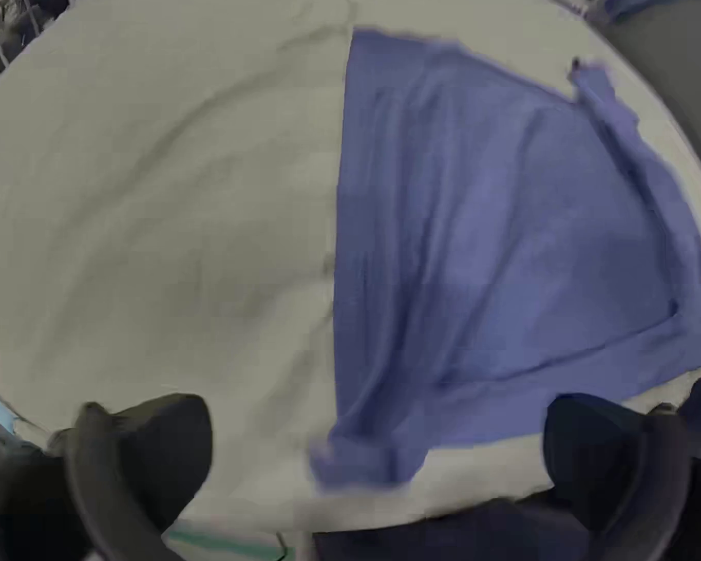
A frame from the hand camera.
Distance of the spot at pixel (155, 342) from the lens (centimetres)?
Roughly 14.5 cm from the viewpoint.
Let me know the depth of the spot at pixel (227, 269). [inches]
That's 6.4 in.
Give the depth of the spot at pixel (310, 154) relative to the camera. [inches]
I'd say 7.6 in.
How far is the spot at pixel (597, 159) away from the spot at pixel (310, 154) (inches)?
I get 12.9 in.
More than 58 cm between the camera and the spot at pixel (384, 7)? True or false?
false
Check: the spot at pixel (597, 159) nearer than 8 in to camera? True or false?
false
